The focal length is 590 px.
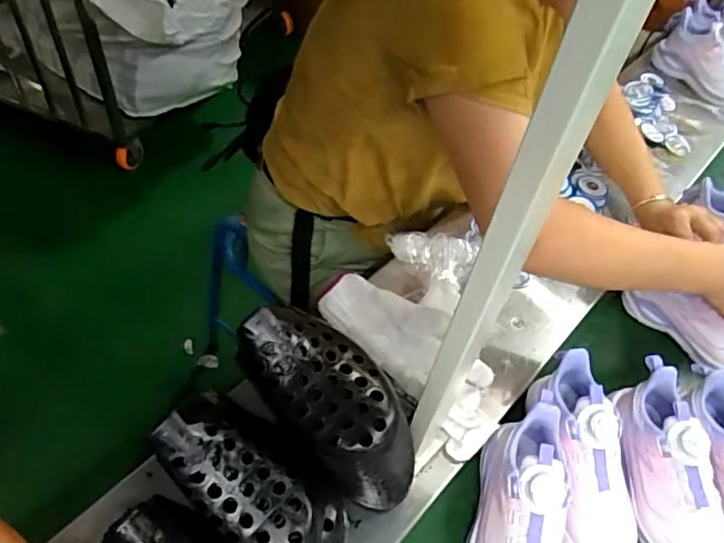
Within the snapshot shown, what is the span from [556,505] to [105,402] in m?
1.322

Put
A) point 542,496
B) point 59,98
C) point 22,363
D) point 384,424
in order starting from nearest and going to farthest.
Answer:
point 384,424, point 542,496, point 22,363, point 59,98

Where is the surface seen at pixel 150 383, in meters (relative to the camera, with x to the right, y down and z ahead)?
(-0.560, 0.301, 1.572)

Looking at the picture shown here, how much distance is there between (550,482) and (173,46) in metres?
1.731

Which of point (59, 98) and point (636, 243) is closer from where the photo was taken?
point (636, 243)

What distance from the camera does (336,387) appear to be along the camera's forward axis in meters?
0.441

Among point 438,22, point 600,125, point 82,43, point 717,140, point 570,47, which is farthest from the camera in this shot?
point 82,43

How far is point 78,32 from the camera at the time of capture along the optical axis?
1803 millimetres

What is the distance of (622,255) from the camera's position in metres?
0.571

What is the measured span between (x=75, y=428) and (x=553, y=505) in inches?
52.34

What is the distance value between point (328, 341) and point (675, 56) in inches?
39.51

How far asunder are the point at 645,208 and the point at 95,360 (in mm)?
1401

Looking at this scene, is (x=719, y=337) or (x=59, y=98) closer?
(x=719, y=337)

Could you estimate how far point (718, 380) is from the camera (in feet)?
2.081

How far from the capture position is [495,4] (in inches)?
21.62

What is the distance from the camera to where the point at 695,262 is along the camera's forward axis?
59.1 cm

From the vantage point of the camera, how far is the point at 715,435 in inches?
23.62

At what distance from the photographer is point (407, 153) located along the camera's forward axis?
74.8 centimetres

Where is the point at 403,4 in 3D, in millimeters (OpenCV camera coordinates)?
(45, -274, 617)

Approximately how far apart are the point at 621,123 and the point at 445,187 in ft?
0.855

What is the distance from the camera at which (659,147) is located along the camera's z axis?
39.13 inches

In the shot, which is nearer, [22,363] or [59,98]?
[22,363]

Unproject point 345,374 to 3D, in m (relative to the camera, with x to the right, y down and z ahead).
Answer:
(-0.011, 0.081, 0.455)
